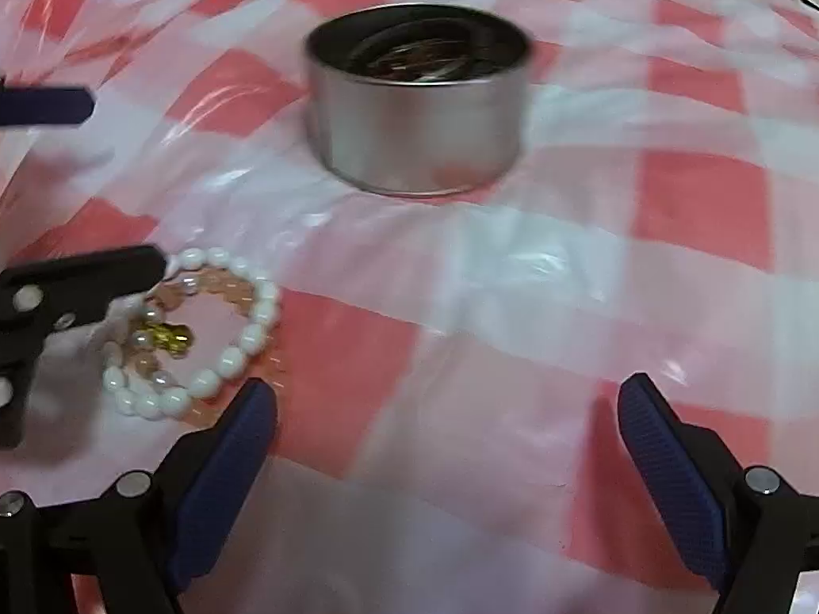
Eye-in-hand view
Is the breadth of the round metal tin at (418,97) smaller than 54 millimeters? Write 1 for yes and 0 for no.
0
In three-dimensional space, how far apart are the checked plastic sheet at (683,200) and the round metal tin at (418,97)? Roughly is fine.
Just about 107 millimeters.
